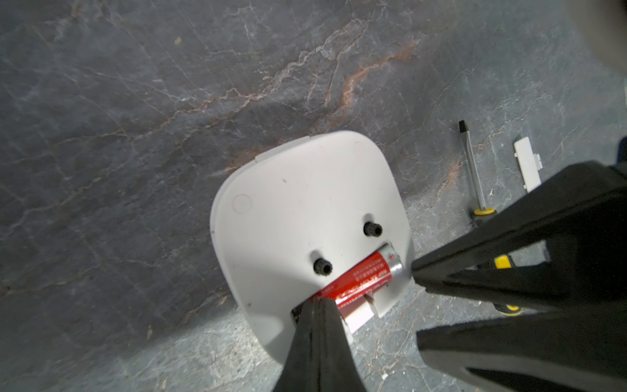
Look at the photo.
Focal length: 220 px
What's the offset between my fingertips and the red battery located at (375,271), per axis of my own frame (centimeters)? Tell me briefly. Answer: The move is 2.8 centimeters to the right, 0.8 centimeters up and 1.5 centimeters forward.
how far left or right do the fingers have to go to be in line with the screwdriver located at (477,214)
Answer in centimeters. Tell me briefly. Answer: It's 13.8 centimeters to the right.
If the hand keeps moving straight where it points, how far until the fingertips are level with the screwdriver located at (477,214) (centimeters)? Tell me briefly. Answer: Roughly 9.6 centimeters ahead of the tips.
